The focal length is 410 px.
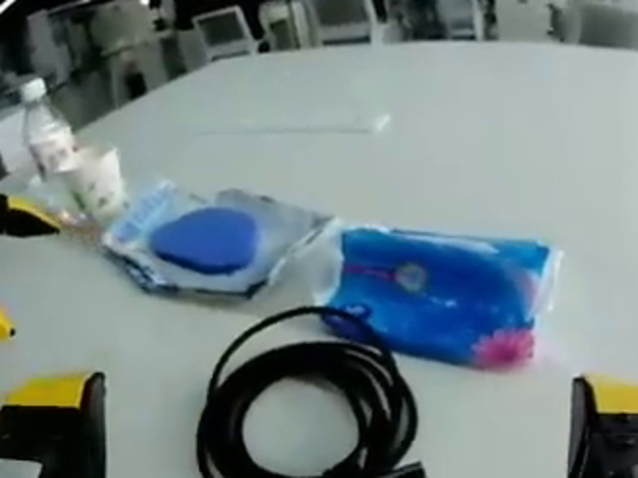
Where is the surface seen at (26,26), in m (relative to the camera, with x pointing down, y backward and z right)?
(-2.542, -3.707, -3.734)

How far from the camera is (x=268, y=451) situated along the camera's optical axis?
0.633ft

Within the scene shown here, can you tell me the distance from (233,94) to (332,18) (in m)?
2.105

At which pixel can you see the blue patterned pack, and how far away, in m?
[443, 293], 0.247 m

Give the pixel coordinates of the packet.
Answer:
(209, 242)

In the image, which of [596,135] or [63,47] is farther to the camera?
[63,47]

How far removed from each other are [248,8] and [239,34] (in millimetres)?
281

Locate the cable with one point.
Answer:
(307, 416)

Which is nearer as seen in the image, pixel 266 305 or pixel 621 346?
pixel 621 346

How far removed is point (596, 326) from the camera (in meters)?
0.208

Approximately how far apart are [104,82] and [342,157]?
16.888ft

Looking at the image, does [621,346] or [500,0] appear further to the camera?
[500,0]

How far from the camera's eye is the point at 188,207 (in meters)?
0.396

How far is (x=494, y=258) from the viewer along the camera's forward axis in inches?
9.18

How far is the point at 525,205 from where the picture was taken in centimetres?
32.2

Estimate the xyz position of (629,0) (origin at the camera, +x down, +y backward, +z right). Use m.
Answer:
(-0.754, -0.899, 1.024)

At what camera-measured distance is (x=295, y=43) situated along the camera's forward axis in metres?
3.592

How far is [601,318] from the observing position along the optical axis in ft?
0.694

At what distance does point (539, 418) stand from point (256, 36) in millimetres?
3443

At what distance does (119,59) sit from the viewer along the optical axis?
4249 mm
